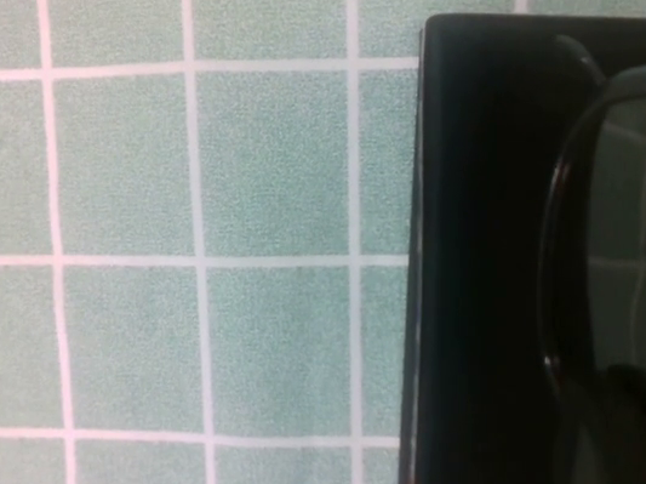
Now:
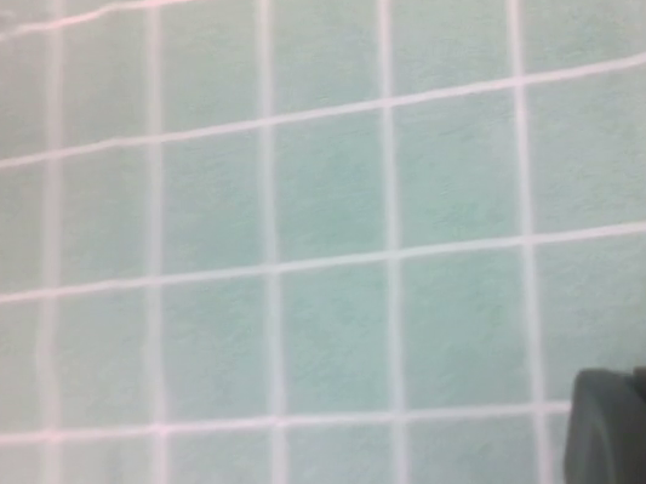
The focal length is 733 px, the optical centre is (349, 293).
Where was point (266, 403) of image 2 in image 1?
[25, 51]
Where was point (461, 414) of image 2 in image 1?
[260, 70]
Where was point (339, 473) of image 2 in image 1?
[115, 138]
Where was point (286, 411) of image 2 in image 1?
[51, 62]
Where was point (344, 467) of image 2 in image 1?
[121, 131]
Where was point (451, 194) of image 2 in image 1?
out of view
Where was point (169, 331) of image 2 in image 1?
out of view
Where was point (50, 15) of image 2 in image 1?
out of view
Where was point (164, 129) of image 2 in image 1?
out of view
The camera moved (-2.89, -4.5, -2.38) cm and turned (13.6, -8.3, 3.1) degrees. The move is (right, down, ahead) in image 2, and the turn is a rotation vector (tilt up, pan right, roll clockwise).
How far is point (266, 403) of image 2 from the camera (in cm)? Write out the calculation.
In image 1: (25, 51)
Lens distortion: small
With the camera's turn undone = (25, 51) rotated by (-13.6, 8.3, -3.1) degrees = (150, 254)
Parallax in y = 254 - 403 = -149 px
Pixels from centre = 254 - 293 = -39 px
Depth = (focal length · move down - pixels from centre · move ahead) / parallax = (733 · (-4.5) - (-39) · (-2.38)) / (-149) = (-3298.5 - 92.82) / (-149) = -3391.32 / (-149) = 22.8 cm
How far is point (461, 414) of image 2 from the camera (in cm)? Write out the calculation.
In image 1: (260, 70)
Lens distortion: small
With the camera's turn undone = (260, 70) rotated by (-13.6, 8.3, -3.1) degrees = (362, 254)
Parallax in y = 254 - 414 = -160 px
Pixels from centre = 254 - 293 = -39 px
Depth = (focal length · move down - pixels from centre · move ahead) / parallax = (733 · (-4.5) - (-39) · (-2.38)) / (-160) = (-3298.5 - 92.82) / (-160) = -3391.32 / (-160) = 21.2 cm
